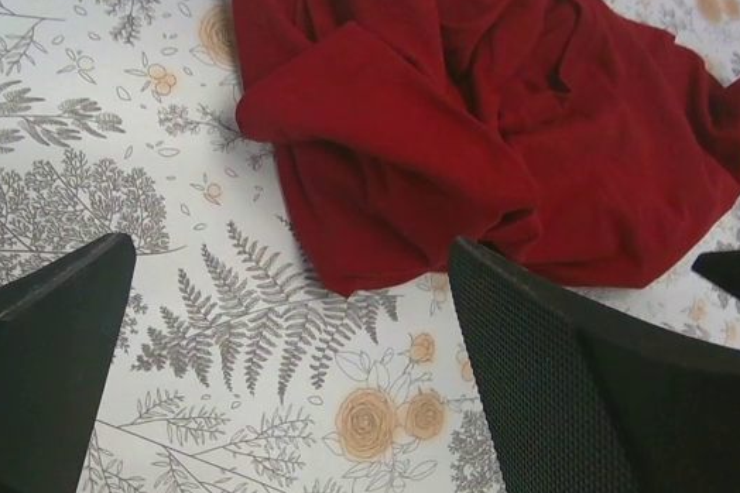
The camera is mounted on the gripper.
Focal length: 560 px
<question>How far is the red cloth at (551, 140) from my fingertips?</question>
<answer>28 cm.</answer>
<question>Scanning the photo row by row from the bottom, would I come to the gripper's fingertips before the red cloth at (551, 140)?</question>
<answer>Yes.</answer>
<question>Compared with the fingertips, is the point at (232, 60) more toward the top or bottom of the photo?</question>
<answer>Top.</answer>
